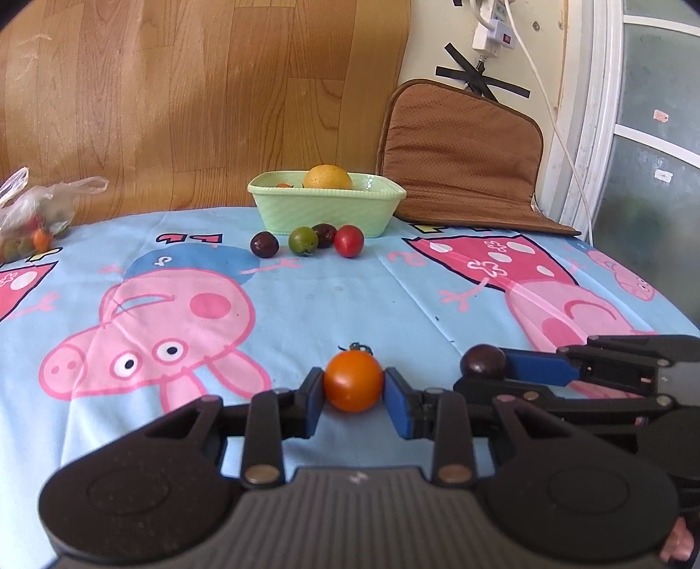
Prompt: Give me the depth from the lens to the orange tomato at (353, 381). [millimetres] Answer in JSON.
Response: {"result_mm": 140}

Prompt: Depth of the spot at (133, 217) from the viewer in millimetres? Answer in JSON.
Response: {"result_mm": 357}

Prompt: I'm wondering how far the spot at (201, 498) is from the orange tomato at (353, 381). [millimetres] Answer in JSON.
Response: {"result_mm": 97}

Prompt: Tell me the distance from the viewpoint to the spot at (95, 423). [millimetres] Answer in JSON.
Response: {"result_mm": 114}

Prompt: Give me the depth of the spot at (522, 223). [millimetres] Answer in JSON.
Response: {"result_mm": 462}

